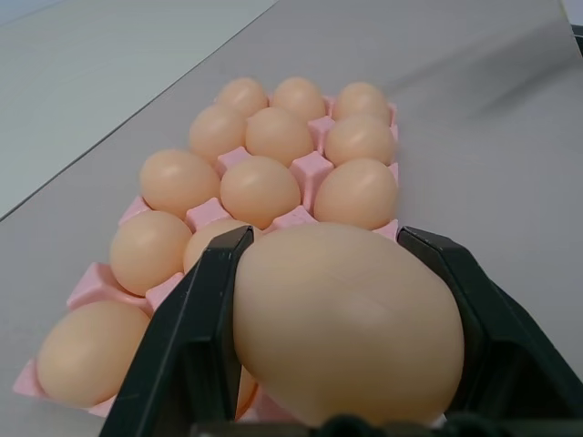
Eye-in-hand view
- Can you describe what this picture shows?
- A black gripper holds a light brown egg above a pink tray filled with similar eggs on a grey surface.
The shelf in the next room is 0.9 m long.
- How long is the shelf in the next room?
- 0.9 m
- How far is the egg carton at (311, 170) located from the point at (367, 99)? Reply in plain English.
- The 3D distance between the egg carton at (311, 170) and the point at (367, 99) comes to 0.078 metres.
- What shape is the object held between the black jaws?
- It is a rounded oval.
